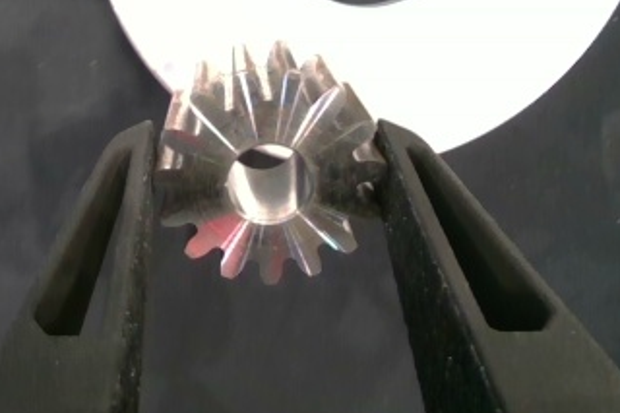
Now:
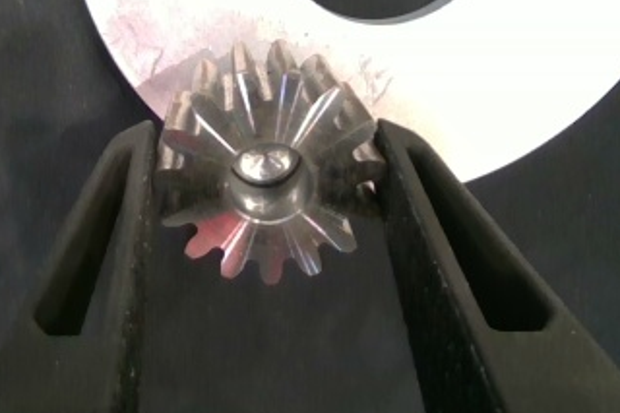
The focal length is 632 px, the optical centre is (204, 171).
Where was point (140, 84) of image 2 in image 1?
[155, 67]
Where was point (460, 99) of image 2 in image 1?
[438, 78]
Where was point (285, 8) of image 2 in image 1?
[285, 2]
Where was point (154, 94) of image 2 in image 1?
[167, 69]
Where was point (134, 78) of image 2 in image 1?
[150, 61]
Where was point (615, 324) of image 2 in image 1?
[583, 293]
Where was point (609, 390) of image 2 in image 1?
on the gripper
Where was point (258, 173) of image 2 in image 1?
moved
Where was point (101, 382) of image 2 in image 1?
on the gripper
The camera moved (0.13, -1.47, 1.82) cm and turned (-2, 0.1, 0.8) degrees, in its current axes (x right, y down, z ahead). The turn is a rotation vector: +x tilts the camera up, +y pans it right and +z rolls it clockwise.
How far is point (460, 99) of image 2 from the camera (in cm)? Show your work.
Same point in image 1: (438, 78)
Lens distortion: small
Without the rotation = (438, 78) rotated by (2, -0.1, -0.8) degrees = (437, 52)
Shift in y = 52 - 99 = -47 px
Pixels from centre = 52 - 171 = -119 px
Depth = (focal length · move down - pixels from centre · move ahead) / shift = (632 · (-1.47) - (-119) · 1.82) / (-47) = (-929.04 - (-216.58)) / (-47) = -712.46 / (-47) = 15.2 cm
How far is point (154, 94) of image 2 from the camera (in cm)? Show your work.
Same point in image 1: (167, 69)
Lens distortion: small
Without the rotation = (167, 69) rotated by (2, -0.1, -0.8) degrees = (164, 47)
Shift in y = 47 - 94 = -47 px
Pixels from centre = 47 - 171 = -124 px
Depth = (focal length · move down - pixels from centre · move ahead) / shift = (632 · (-1.47) - (-124) · 1.82) / (-47) = (-929.04 - (-225.68)) / (-47) = -703.36 / (-47) = 15.0 cm
